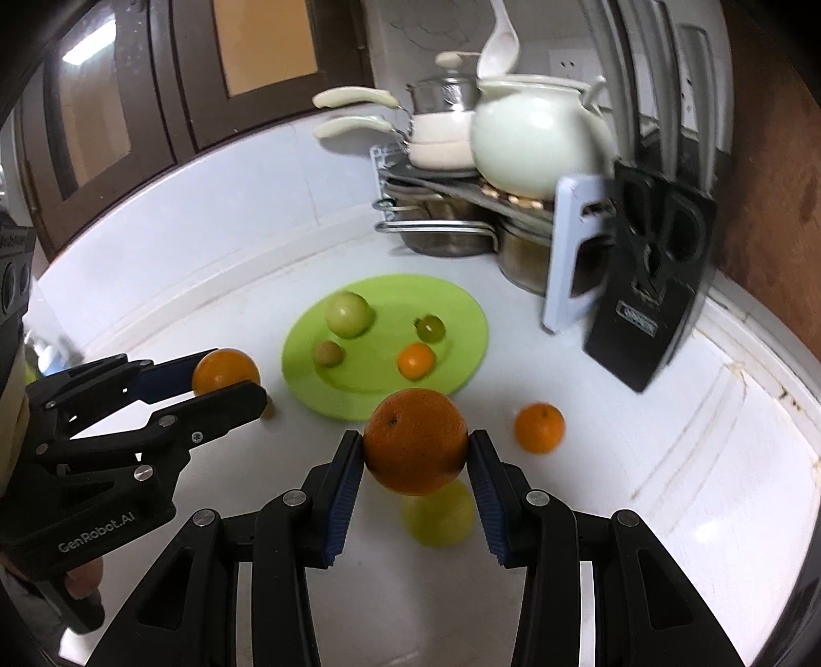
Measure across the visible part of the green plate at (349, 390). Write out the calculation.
True span ≈ 22.0 cm
Edges: (283, 375), (483, 312)
Span in pixels = sqrt((483 - 283)^2 + (375 - 312)^2) = 210 px
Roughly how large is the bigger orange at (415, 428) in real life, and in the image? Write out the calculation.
True span ≈ 4.0 cm
Edges: (415, 388), (415, 495)
Span in pixels = 495 - 388 = 107 px
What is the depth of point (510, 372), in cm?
29.7
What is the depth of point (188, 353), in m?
0.390
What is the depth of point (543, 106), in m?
0.196
